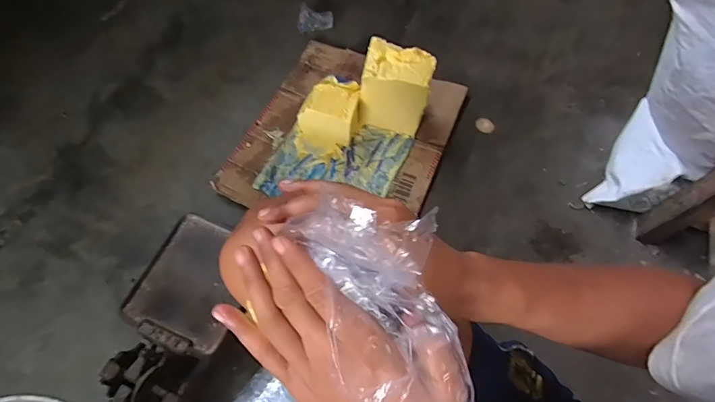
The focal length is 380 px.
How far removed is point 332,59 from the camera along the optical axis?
3.326 ft

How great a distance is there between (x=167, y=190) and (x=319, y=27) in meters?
0.60

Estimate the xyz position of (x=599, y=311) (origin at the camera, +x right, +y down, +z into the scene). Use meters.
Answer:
(0.191, 0.088, 0.303)

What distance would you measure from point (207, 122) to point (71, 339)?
20.41 inches

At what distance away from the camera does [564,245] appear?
0.79 metres

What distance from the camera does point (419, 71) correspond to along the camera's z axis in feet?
2.53

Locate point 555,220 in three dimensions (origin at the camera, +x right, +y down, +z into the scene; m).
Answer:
(0.423, 0.041, 0.819)

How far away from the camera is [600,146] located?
2.990 feet

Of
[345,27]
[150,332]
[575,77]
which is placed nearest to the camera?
[150,332]

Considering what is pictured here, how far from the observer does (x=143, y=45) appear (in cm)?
100.9

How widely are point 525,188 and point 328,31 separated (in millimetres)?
699

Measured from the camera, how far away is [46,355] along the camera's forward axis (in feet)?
2.17

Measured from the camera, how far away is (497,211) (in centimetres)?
81.4

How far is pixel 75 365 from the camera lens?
25.39 inches

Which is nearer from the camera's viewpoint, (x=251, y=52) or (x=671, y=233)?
(x=671, y=233)

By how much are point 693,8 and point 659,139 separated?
0.959 ft

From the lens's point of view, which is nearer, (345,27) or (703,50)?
(703,50)

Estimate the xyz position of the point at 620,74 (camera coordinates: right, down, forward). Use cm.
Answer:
(71.5, -34.3, 103.9)

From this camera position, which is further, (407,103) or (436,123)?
(436,123)

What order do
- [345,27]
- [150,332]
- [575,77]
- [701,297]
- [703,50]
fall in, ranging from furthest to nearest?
[345,27] > [575,77] > [703,50] > [150,332] > [701,297]

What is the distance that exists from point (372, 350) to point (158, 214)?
71.7cm

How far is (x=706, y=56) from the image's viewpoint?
1.934 feet

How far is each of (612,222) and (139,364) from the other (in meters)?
0.91
